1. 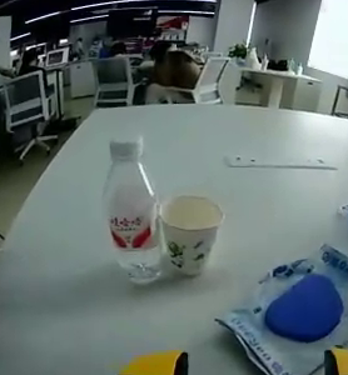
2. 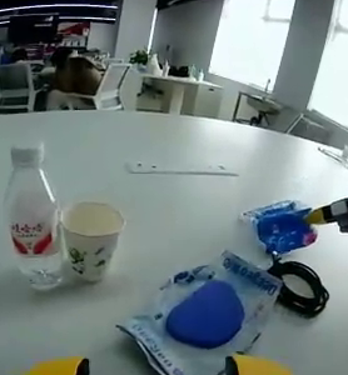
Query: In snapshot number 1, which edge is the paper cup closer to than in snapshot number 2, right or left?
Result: Right
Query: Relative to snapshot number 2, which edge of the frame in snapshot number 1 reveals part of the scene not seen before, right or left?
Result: Left
